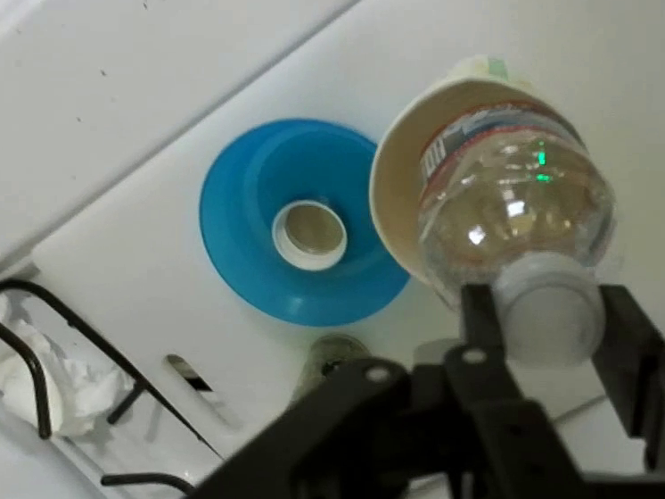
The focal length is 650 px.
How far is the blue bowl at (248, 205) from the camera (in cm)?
36.4
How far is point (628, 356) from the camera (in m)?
0.141
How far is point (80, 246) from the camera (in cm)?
41.7
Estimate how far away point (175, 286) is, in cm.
42.4
